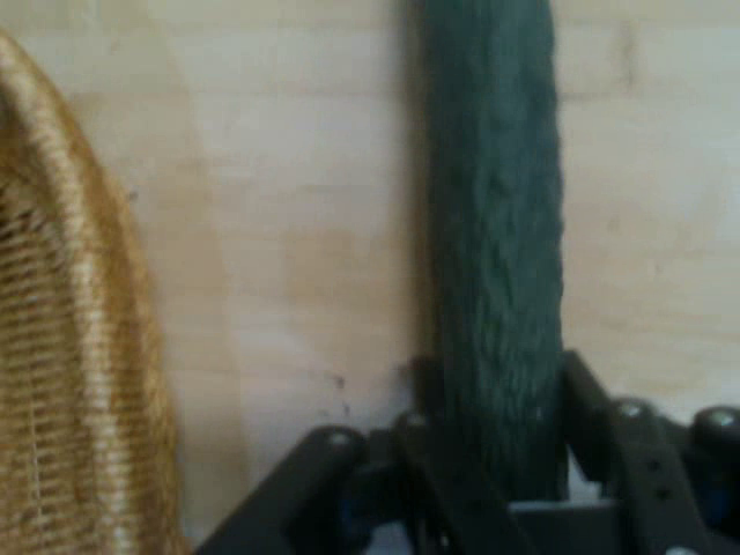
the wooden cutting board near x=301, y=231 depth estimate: 22.4 centimetres
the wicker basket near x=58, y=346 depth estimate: 22.3 centimetres
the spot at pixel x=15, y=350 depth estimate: 22.5 centimetres
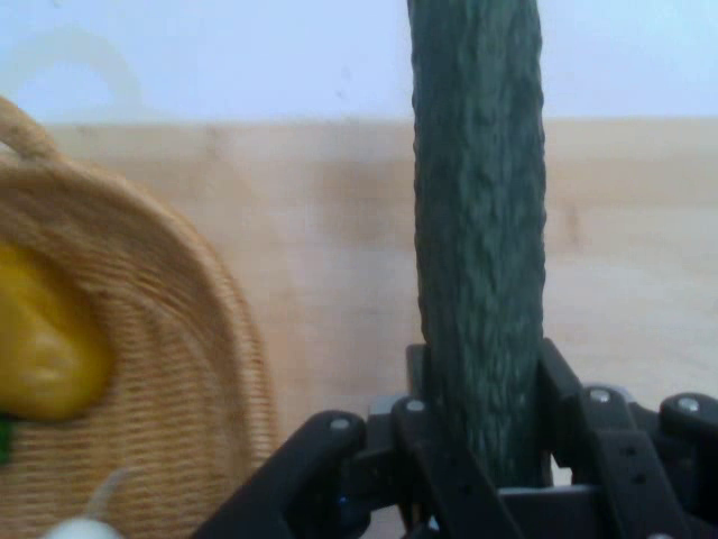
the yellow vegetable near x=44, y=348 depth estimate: 30.4 centimetres
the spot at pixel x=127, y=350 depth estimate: 33.9 centimetres
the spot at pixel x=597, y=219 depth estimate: 32.2 centimetres
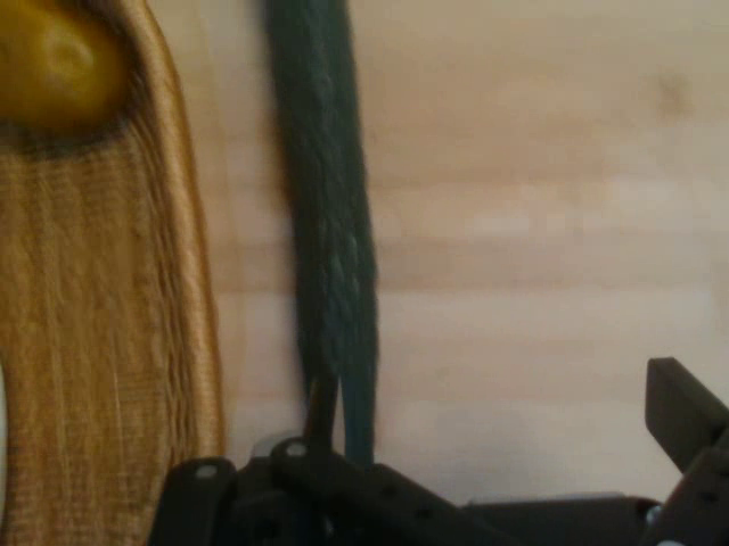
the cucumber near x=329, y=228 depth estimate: 31.3 centimetres
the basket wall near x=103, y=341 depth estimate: 31.6 centimetres
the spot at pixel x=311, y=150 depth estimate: 31.9 centimetres
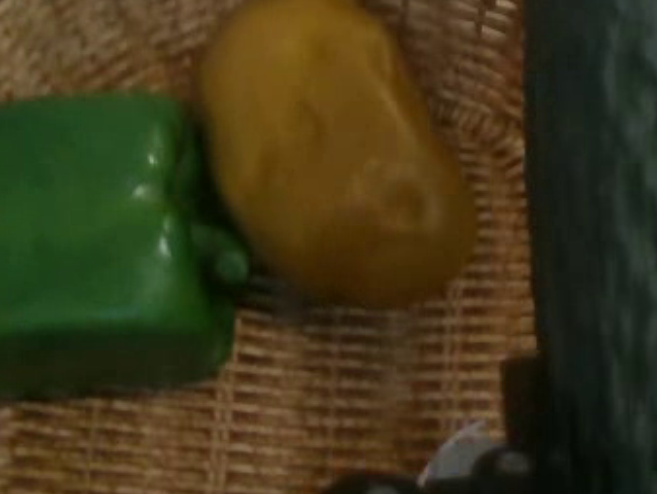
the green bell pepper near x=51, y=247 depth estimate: 27.3 centimetres
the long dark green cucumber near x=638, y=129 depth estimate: 14.2 centimetres
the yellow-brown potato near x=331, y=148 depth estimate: 27.6 centimetres
